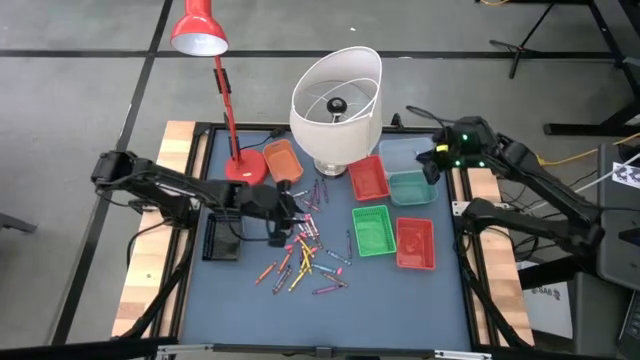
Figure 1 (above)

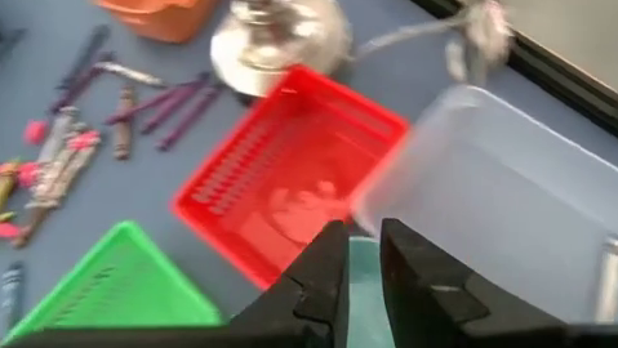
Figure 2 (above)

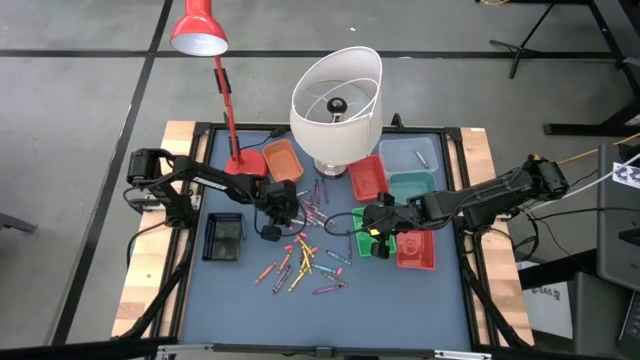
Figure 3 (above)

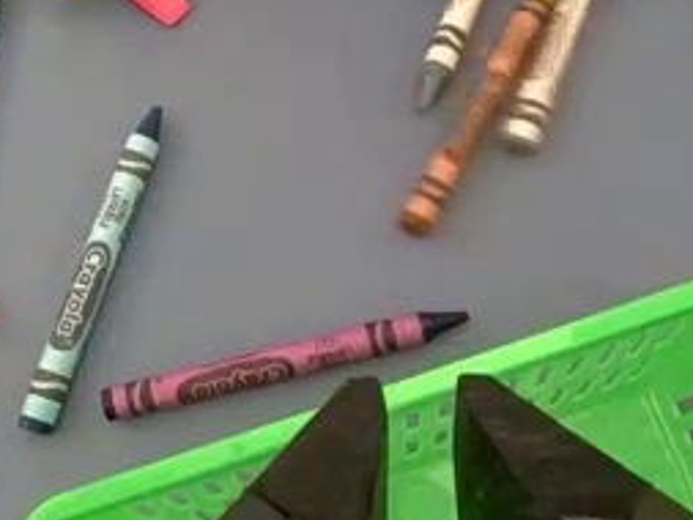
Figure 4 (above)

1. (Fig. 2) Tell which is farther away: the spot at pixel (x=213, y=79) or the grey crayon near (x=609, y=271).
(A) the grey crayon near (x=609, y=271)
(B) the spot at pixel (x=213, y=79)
B
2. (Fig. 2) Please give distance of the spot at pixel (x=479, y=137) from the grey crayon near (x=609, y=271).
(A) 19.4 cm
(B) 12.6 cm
B
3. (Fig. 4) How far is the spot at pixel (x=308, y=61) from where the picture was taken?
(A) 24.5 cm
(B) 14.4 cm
A
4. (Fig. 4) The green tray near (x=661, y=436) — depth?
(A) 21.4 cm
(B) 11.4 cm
A
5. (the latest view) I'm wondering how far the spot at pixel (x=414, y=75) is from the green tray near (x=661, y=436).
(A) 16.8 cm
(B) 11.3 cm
B
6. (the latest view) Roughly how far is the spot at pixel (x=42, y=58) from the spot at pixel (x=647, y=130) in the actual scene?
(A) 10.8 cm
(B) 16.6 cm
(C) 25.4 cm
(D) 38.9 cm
B
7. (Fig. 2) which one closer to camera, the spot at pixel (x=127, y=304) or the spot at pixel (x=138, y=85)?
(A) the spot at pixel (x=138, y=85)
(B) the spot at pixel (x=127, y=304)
B
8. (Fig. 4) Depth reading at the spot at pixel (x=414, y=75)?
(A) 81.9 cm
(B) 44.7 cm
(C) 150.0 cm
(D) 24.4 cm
D
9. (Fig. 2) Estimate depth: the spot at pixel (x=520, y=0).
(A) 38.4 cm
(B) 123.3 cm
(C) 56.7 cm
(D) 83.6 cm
A
